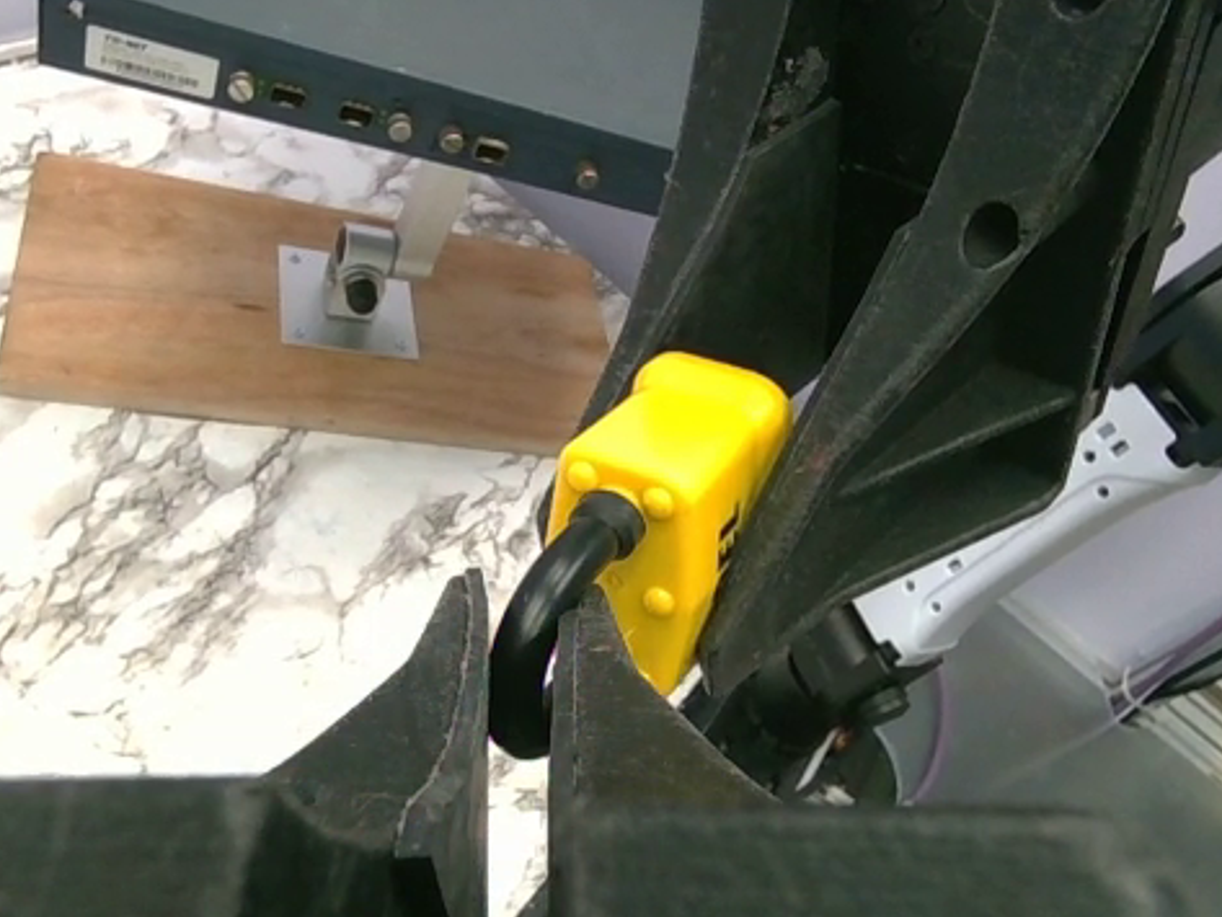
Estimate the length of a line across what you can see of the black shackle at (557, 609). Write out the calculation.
Physical span ≈ 3.9 cm
Opposite edges: (498, 744), (610, 491)
Span in the image = sqrt((610 - 498)^2 + (744 - 491)^2) = 277 px
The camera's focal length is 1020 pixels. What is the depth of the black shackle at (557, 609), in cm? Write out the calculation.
Distance = focal length * physical span / span in the image = 1020 * 3.9 / 277 = 14.4 cm
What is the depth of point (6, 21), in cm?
79.0
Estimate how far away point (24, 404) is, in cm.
61.6
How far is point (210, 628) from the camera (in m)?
0.581
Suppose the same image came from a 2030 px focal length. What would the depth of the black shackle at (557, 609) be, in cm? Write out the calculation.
Distance = focal length * physical span / span in the image = 2030 * 3.9 / 277 = 28.6 cm
